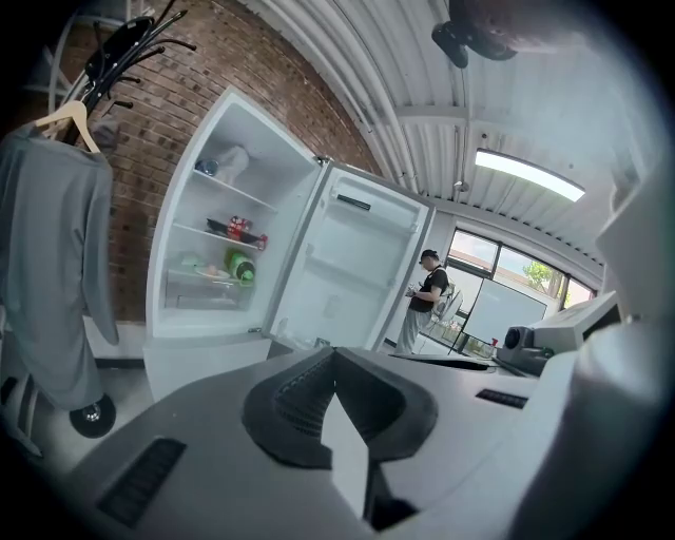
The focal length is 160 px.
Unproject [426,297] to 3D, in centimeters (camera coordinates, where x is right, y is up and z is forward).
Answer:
(97.4, -31.0, 155.3)

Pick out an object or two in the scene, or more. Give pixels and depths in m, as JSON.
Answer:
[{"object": "standing person", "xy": [427, 301], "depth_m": 1.630}]

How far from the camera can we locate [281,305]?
62.4 centimetres

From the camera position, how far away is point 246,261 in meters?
0.667

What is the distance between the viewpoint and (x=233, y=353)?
1.737ft

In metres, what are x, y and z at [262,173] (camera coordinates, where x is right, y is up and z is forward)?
(-0.421, 0.550, 0.789)

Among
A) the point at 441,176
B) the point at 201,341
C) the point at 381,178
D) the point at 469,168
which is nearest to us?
the point at 201,341

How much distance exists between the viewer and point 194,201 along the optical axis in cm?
60.3

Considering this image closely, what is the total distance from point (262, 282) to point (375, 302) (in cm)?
51.7

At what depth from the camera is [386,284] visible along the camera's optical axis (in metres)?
0.600

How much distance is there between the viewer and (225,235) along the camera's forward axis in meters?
0.660

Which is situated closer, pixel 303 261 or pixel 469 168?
pixel 303 261

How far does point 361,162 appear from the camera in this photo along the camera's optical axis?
1665 mm

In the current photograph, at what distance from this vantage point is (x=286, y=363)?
0.082 m

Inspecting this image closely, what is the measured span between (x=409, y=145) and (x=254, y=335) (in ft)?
8.664

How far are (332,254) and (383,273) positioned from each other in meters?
0.208

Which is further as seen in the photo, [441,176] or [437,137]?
[441,176]

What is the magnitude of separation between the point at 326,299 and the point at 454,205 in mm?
3135
